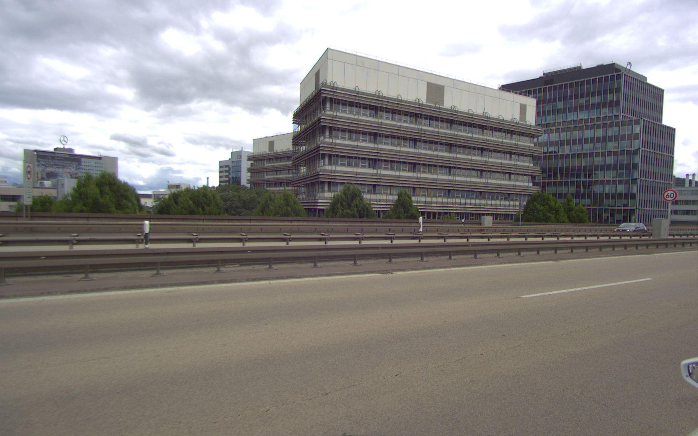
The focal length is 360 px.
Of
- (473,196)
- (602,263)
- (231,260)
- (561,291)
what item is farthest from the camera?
(473,196)

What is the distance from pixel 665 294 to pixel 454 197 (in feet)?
214

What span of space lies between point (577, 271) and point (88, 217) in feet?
77.2

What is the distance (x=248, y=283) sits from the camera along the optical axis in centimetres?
769

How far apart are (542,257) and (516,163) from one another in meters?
70.1

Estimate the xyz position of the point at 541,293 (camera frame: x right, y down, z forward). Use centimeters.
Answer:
(388, 142, 730)

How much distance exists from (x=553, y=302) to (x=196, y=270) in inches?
304

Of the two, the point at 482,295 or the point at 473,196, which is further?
the point at 473,196

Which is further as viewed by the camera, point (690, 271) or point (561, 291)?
point (690, 271)

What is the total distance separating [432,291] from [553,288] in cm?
287

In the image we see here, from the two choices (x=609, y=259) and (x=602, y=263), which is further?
(x=609, y=259)

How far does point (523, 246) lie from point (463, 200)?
5621 cm

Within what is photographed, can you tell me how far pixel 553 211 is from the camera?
54838mm

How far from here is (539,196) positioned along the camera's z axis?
5629 centimetres

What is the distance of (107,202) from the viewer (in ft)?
87.5

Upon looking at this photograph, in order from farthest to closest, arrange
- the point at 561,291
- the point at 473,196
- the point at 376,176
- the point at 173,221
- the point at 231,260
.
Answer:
the point at 473,196 > the point at 376,176 > the point at 173,221 > the point at 231,260 > the point at 561,291

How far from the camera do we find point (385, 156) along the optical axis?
61.8 metres

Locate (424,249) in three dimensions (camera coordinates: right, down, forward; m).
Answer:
(2.71, 1.04, 13.27)

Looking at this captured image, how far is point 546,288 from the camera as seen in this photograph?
309 inches

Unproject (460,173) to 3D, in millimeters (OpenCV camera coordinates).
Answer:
(21653, -9017, 71499)

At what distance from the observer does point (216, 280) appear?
804 centimetres

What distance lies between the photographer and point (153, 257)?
25.9 ft

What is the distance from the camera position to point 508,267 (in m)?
11.2
